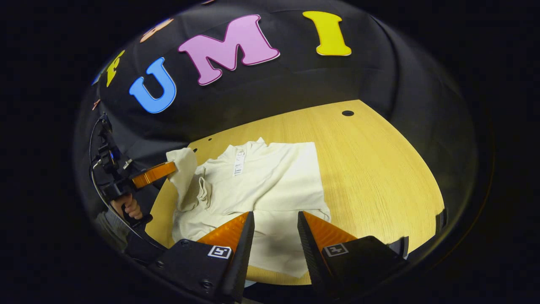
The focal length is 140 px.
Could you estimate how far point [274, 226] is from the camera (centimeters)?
Roughly 26.2 cm

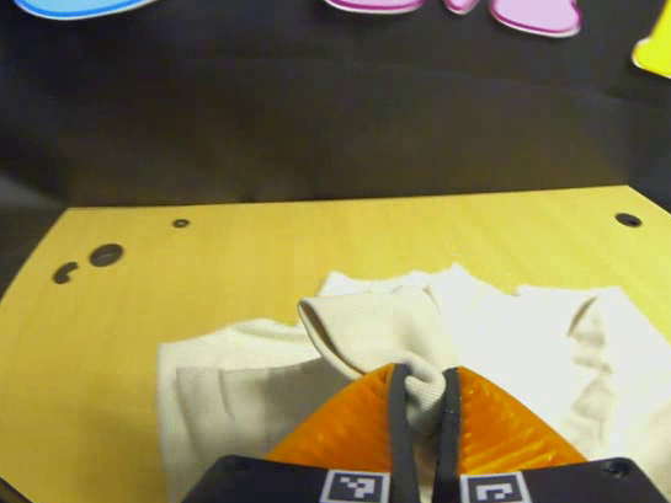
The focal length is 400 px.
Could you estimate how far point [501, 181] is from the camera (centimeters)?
Roughly 59.5 cm

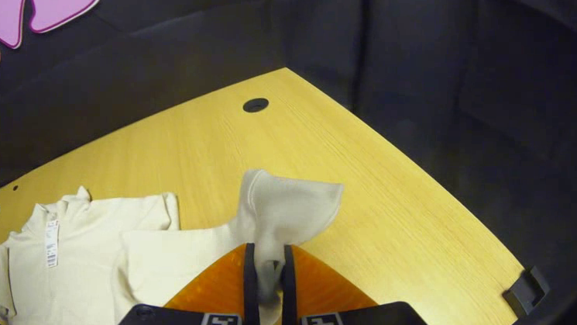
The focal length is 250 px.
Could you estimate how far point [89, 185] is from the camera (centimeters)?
Roughly 37.0 cm

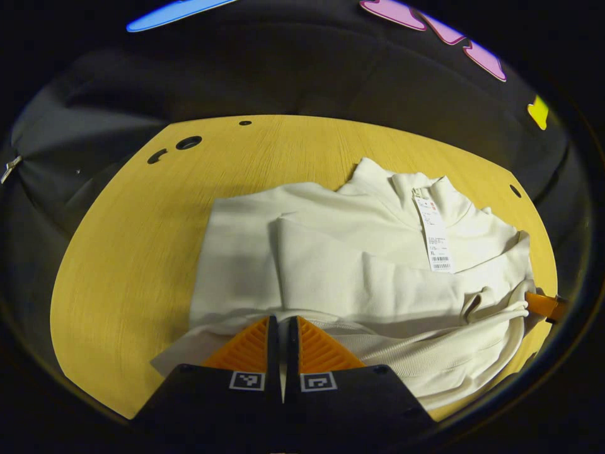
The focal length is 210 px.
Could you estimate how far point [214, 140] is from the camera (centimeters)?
Roughly 32.4 cm

